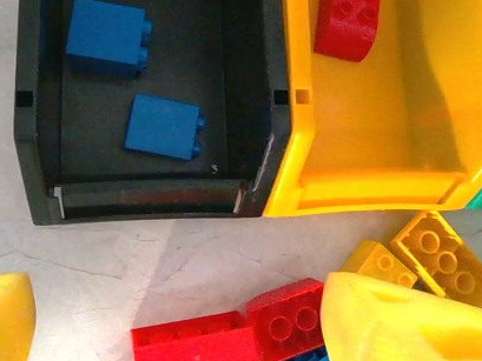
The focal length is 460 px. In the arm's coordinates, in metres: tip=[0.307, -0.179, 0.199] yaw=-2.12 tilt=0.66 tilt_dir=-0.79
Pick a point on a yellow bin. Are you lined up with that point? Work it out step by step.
Yellow bin: at (394, 40)
Going straight down, the gripper lands at: (121, 240)
Gap right in the image: about 0.178 m
Gap up in the image: about 0.125 m
Image right, in the arm's axes = (cos(yaw), sin(yaw)) = (cos(-2.12), sin(-2.12)) = (-0.522, -0.853)
Image up, in the arm's axes = (-sin(yaw), cos(yaw)) = (0.853, -0.522)
Move = gap right * image right + gap up * image up = 0.178 * (-0.522, -0.853) + 0.125 * (0.853, -0.522) = (0.014, -0.217) m
Target = tip + move = (0.307, -0.179) + (0.014, -0.217) = (0.321, -0.396) m
Distance to move = sqrt(0.014^2 + (-0.217)^2) = 0.217 m
Lined up (within 0.02 m)? 0.217 >= 0.02, so no
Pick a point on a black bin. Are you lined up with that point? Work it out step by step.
Black bin: at (147, 34)
Going straight down, the gripper lands at: (121, 240)
Gap right in the image: about 0.012 m
Gap up in the image: about 0.113 m
Image right, in the arm's axes = (cos(yaw), sin(yaw)) = (cos(-2.12), sin(-2.12)) = (-0.522, -0.853)
Image up, in the arm's axes = (-sin(yaw), cos(yaw)) = (0.853, -0.522)
Move = gap right * image right + gap up * image up = 0.012 * (-0.522, -0.853) + 0.113 * (0.853, -0.522) = (0.090, -0.069) m
Target = tip + move = (0.307, -0.179) + (0.090, -0.069) = (0.397, -0.248) m
Distance to move = sqrt(0.090^2 + (-0.069)^2) = 0.113 m
Lined up (within 0.02 m)? 0.113 >= 0.02, so no
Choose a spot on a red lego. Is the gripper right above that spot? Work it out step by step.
Red lego: at (347, 11)
Going straight down, the gripper lands at: (121, 240)
Gap right in the image: about 0.133 m
Gap up in the image: about 0.134 m
Image right, in the arm's axes = (cos(yaw), sin(yaw)) = (cos(-2.12), sin(-2.12)) = (-0.522, -0.853)
Image up, in the arm's axes = (-sin(yaw), cos(yaw)) = (0.853, -0.522)
Move = gap right * image right + gap up * image up = 0.133 * (-0.522, -0.853) + 0.134 * (0.853, -0.522) = (0.045, -0.183) m
Target = tip + move = (0.307, -0.179) + (0.045, -0.183) = (0.352, -0.362) m
Distance to move = sqrt(0.045^2 + (-0.183)^2) = 0.188 m
Lined up (within 0.02 m)? 0.188 >= 0.02, so no
